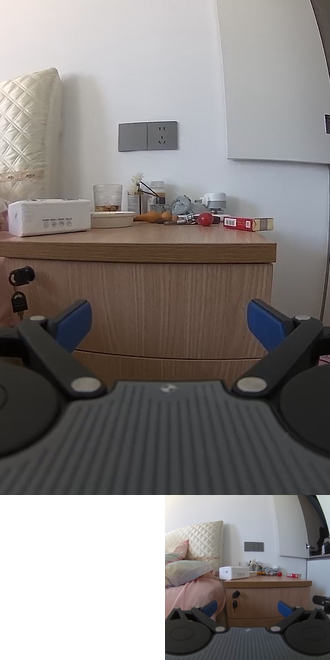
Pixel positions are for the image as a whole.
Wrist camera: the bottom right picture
- Which has the larger distance to the camera, the pastel pillow near (179, 572) or the quilted headboard near (203, 539)?
= quilted headboard
- Let me check the distance from point (292, 549) to the white cupboard door near (291, 533). Answer in m.
= 0.169
- closer to camera: the drawer lock near (236, 593) or point (262, 560)?
= drawer lock near (236, 593)
- Camera distance of the white cupboard door near (291, 533)? Answer in m.
= 0.768
- I want to know how far the black key near (235, 604) is from the camera. Answer in m.
= 0.351
- distance from camera to point (301, 588)? Answer in m.
= 0.377
- Which one is more distant from the lens: point (245, 537) or point (247, 599)?
= point (245, 537)
- Between point (256, 610) and point (277, 517), what's closest to the camera?
= point (256, 610)
